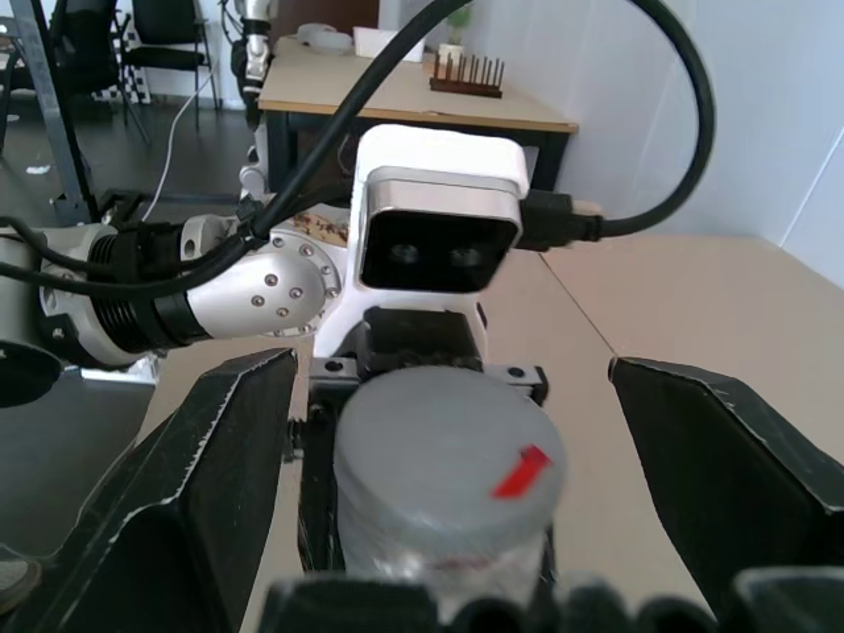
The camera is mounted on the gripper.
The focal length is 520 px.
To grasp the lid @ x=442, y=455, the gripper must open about 4.2 centimeters.
